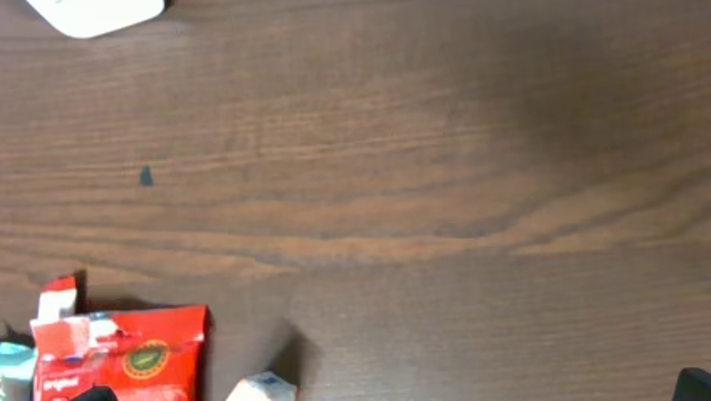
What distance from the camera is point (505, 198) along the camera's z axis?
35.0 centimetres

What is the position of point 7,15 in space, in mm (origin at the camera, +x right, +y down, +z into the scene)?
(-288, -152, 471)

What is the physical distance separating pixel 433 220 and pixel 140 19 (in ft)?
0.917

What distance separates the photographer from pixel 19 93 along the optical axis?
451 mm

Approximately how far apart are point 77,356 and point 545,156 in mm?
333

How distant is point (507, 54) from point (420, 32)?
64 millimetres

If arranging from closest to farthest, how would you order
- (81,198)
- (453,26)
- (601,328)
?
(601,328), (453,26), (81,198)

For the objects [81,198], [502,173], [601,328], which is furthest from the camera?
[81,198]

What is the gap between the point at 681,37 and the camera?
351 mm

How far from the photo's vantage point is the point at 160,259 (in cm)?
39.1

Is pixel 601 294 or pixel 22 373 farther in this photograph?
pixel 22 373

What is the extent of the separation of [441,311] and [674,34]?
0.239 metres

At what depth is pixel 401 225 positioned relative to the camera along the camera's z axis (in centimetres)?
36.0

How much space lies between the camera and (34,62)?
17.89 inches

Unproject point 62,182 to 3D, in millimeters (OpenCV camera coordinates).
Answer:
(-220, -13, 423)

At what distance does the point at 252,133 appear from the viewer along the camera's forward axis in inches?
15.70

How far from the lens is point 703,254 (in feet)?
1.039

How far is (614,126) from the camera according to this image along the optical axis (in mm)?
346

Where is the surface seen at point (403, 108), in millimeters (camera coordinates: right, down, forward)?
(34, -63, 379)

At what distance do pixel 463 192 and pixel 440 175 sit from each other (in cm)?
1.9

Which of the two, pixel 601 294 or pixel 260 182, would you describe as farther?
pixel 260 182

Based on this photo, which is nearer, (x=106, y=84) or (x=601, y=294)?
(x=601, y=294)

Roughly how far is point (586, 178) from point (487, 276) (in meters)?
0.089
